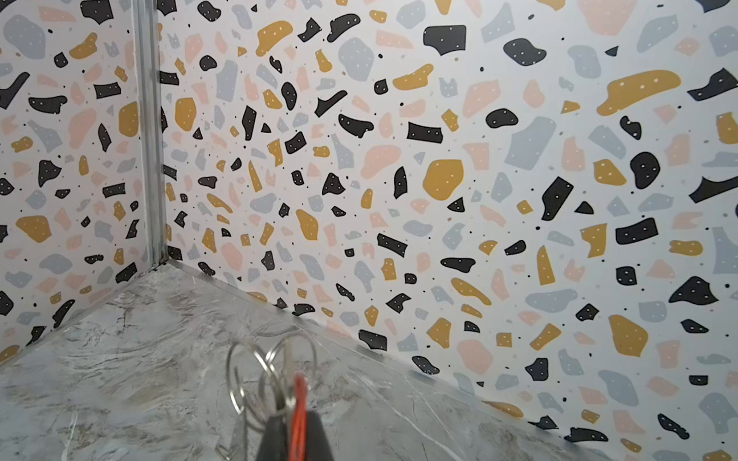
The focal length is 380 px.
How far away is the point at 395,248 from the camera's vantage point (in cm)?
68.9

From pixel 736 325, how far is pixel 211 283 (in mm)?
822

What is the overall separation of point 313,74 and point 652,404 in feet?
2.236

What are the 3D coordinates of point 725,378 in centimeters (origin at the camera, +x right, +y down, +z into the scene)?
(45.1, 17.8, 61.4)

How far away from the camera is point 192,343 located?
0.645 meters

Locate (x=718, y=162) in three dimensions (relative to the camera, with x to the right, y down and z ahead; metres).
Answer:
(0.395, -0.077, 0.534)

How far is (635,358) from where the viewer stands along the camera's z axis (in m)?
0.638

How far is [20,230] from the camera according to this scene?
537 mm

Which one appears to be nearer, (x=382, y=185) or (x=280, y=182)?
(x=382, y=185)

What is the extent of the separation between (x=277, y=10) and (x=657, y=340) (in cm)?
71.8

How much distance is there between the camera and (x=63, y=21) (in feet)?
1.702

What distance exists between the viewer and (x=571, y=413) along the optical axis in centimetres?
69.7

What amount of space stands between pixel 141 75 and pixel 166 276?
0.398 metres

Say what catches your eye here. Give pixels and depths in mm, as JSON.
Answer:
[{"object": "red tag", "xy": [295, 444], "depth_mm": 81}]

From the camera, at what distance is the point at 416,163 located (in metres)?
0.629

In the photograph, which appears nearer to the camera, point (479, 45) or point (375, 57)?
point (479, 45)

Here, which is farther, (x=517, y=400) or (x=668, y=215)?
(x=517, y=400)

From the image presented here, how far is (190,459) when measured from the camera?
0.482 m
